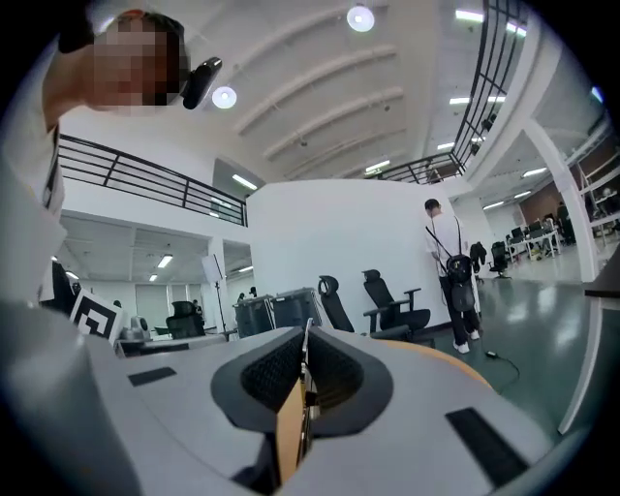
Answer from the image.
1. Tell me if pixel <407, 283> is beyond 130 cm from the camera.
Yes
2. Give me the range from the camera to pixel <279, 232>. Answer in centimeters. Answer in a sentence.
From the viewpoint of this photo, pixel <279, 232> is 304.5 cm away.
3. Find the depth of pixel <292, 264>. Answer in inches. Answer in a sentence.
In this image, the depth of pixel <292, 264> is roughly 110.2 in.
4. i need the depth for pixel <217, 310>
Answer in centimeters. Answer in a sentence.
Pixel <217, 310> lies at roughly 226.8 cm from the camera.
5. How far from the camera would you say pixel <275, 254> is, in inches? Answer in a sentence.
The camera sees pixel <275, 254> at a depth of 118.4 in.
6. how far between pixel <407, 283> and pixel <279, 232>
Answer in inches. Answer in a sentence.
A string stretched from pixel <407, 283> to pixel <279, 232> would measure 99.3 in.
